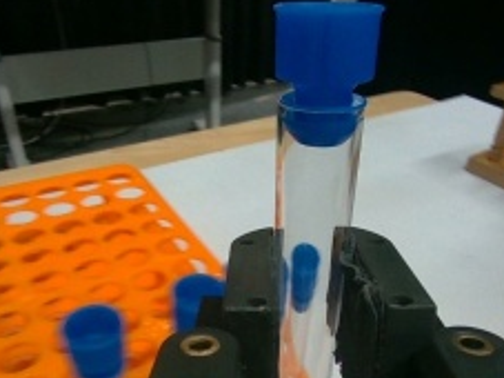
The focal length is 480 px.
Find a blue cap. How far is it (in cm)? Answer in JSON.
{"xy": [94, 330], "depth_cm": 12.8}
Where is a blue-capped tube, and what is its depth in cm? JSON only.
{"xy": [325, 32], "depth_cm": 6.4}
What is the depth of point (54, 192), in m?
0.319
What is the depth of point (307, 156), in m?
0.074
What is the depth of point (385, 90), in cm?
152.1
